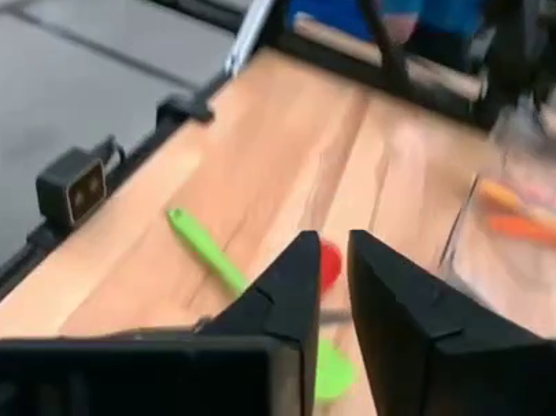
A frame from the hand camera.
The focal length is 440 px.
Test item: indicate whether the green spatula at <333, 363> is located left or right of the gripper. right
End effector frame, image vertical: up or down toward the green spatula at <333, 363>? down
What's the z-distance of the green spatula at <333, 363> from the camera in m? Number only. 0.305
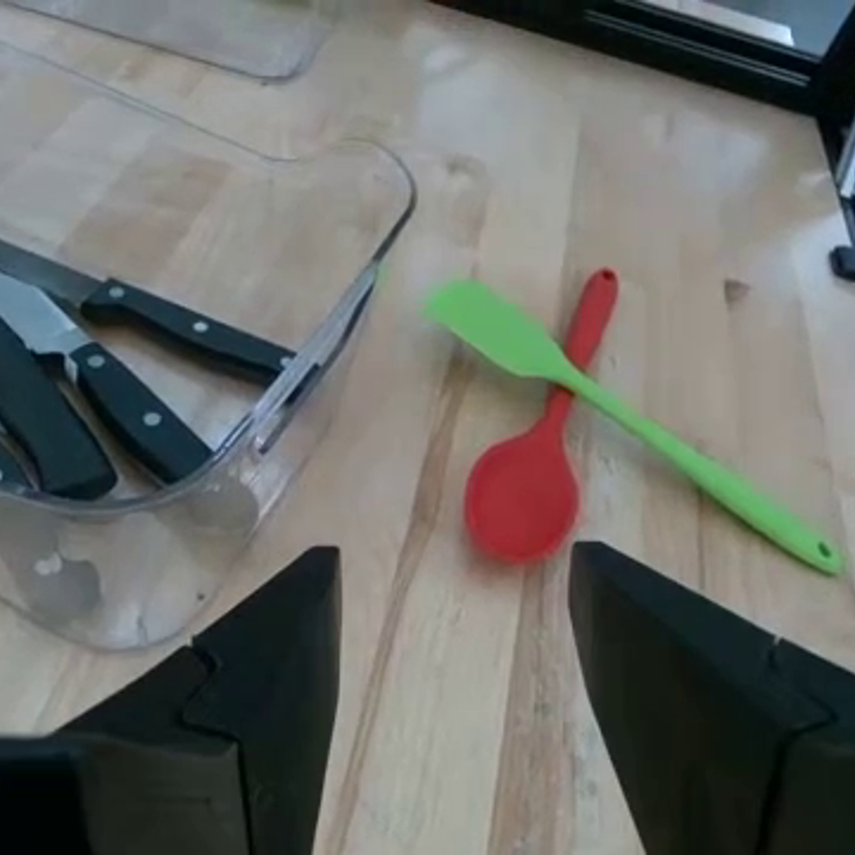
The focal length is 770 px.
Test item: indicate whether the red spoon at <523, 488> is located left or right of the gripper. right
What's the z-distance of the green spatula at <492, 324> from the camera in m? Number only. 0.329
